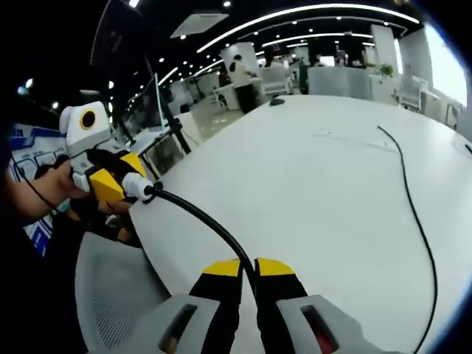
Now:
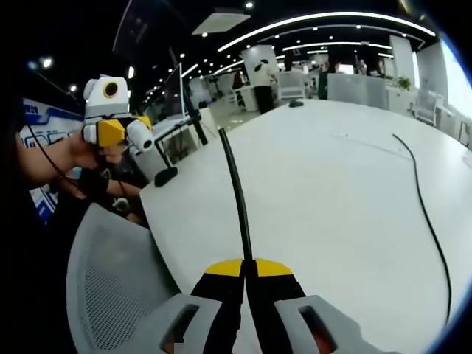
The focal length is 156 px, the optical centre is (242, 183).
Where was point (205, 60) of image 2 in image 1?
[185, 63]
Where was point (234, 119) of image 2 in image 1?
[217, 120]
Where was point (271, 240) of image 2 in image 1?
[259, 252]
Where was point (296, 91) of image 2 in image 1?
[279, 86]
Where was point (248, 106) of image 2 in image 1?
[230, 105]
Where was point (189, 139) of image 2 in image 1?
[173, 146]
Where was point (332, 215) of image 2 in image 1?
[318, 222]
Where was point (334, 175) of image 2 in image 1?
[319, 178]
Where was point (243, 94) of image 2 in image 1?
[225, 93]
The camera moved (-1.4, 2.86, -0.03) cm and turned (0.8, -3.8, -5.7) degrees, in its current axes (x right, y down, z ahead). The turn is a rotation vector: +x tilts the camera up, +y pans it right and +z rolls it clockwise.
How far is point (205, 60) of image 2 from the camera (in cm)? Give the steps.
Match in image 1: (185, 63)
Lens distortion: too large to triangulate
Estimated depth ≈ 439.2 cm
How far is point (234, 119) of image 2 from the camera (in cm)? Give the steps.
Match in image 1: (217, 120)
Lens distortion: small
With the camera's turn undone = (217, 120) rotated by (-0.8, 3.8, 5.7) degrees = (234, 121)
Shift in y = 121 - 119 = 2 px, too small to triangulate
Estimated depth ≈ 381.4 cm
